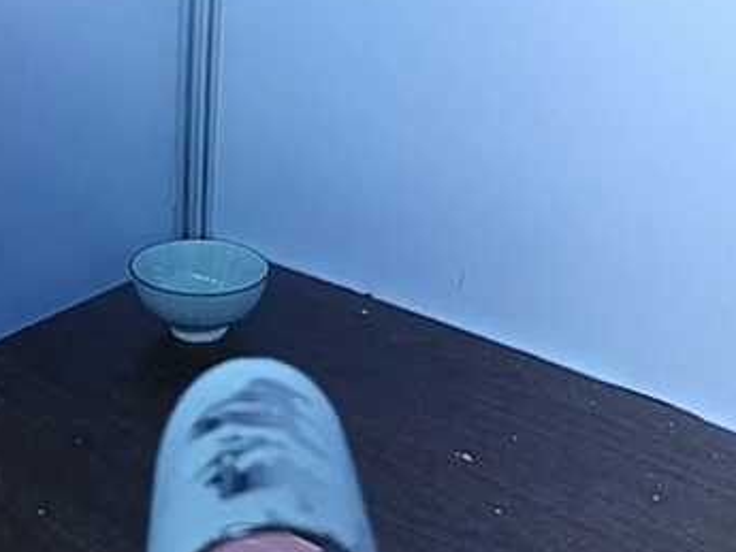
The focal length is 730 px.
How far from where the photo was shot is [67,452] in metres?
0.420

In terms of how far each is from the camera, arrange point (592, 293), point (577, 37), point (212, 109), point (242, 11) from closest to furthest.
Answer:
point (577, 37) → point (592, 293) → point (242, 11) → point (212, 109)

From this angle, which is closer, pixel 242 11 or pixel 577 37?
pixel 577 37

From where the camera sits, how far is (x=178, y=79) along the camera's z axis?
2.384 ft

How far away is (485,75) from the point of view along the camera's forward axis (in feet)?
1.994

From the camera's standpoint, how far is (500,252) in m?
0.647

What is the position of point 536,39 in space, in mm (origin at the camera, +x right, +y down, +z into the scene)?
(144, -198, 578)

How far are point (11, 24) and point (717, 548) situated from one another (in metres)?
0.659

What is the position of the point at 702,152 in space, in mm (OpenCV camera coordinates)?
(270, -102, 539)

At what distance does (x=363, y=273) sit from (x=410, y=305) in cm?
5.7

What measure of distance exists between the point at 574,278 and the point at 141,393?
1.227ft

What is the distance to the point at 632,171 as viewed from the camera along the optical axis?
1.874ft

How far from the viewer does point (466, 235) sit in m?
0.660

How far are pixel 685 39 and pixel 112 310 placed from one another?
20.87 inches

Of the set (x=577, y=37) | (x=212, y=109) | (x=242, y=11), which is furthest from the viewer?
(x=212, y=109)

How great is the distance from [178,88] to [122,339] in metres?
0.303

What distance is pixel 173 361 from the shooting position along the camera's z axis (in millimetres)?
540

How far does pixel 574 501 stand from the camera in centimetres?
44.8

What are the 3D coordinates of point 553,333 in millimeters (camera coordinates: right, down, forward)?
(168, 50, 643)

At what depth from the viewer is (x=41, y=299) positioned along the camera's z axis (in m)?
0.636

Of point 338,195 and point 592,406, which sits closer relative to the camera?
point 592,406

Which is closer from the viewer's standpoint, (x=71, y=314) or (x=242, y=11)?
(x=71, y=314)

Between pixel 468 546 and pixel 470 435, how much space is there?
0.113m
